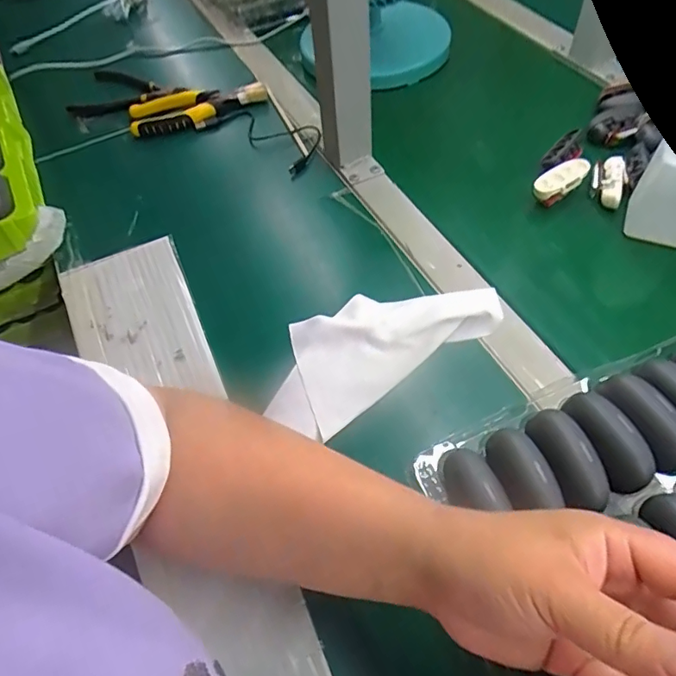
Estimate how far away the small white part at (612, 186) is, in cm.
50.1
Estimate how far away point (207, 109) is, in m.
0.62
